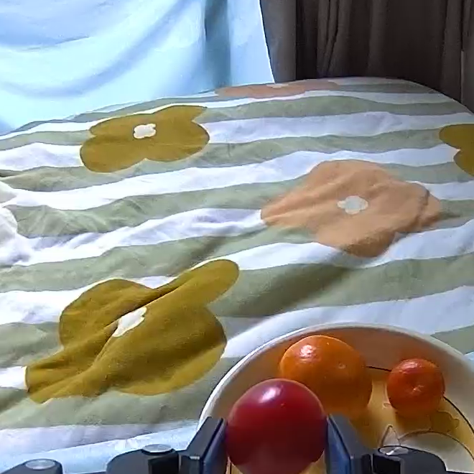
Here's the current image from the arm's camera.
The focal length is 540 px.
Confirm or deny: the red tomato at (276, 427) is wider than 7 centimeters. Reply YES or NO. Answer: NO.
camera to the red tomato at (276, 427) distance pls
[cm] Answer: About 13.8 centimeters.
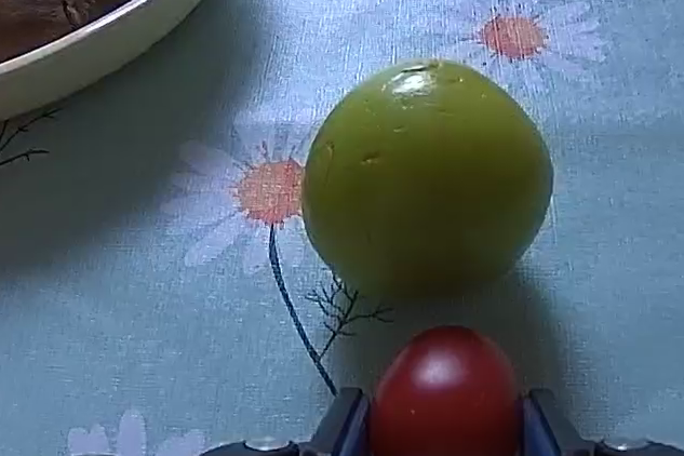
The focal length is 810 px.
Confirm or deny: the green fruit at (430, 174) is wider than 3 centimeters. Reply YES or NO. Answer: YES.
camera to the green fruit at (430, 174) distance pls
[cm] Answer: About 16.5 centimeters.
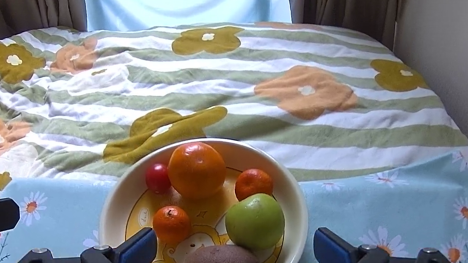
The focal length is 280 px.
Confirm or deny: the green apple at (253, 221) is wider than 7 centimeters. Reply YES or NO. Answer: NO.
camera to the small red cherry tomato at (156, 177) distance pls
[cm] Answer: About 29.7 centimeters.
